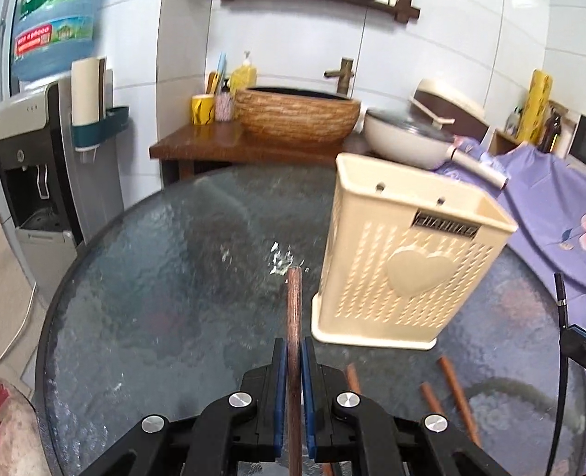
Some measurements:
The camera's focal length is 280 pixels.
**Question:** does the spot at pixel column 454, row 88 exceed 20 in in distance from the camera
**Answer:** Yes

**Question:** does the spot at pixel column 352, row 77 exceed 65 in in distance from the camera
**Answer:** No

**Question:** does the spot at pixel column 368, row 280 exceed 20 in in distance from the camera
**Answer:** No

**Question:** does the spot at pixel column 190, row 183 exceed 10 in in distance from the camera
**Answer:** Yes

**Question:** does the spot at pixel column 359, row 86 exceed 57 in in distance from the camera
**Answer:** No

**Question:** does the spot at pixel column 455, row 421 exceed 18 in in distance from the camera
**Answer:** No

